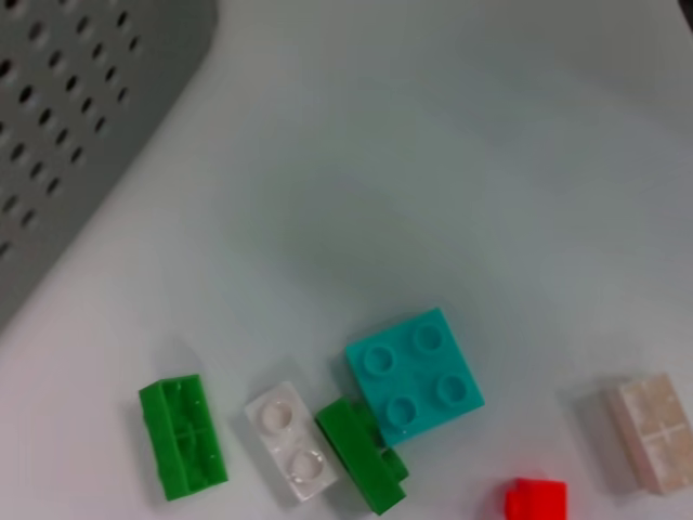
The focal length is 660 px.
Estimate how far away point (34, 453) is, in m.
0.19
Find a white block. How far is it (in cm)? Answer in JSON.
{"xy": [279, 417], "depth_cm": 18.4}
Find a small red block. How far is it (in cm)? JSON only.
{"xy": [533, 498], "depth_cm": 17.7}
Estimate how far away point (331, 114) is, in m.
0.22
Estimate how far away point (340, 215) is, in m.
0.21
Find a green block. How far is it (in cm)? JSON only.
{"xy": [174, 403], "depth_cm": 18.3}
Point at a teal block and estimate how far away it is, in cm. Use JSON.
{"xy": [409, 368], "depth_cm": 18.8}
